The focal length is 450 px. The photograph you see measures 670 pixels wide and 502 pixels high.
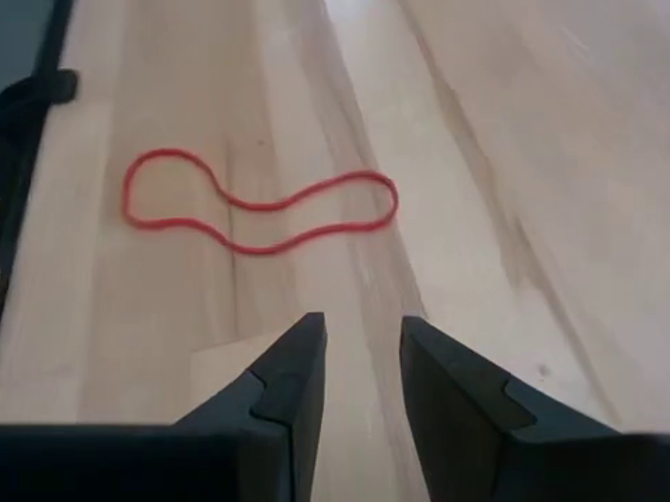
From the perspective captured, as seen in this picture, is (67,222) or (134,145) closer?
(67,222)

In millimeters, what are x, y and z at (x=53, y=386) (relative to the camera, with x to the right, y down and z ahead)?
(-113, 55, 178)

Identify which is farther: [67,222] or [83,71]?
[83,71]

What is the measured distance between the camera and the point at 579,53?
9.00 inches

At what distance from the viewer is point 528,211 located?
18.6 cm

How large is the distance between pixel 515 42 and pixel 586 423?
9.12 inches

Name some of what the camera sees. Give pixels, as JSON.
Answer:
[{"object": "red rubber band", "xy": [261, 208]}]

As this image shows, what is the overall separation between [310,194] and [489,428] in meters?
0.16

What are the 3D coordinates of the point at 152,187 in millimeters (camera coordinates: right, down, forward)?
(-93, -32, 227)

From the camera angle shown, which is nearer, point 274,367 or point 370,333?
point 274,367

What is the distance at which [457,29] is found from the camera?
25.3 centimetres

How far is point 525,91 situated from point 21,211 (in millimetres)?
264

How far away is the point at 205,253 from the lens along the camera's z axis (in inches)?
7.90

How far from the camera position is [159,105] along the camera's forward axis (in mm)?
261

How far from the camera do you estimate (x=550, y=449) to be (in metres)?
0.05

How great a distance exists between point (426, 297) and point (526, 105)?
0.11 metres

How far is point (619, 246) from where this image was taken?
0.17m

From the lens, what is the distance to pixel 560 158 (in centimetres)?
19.7
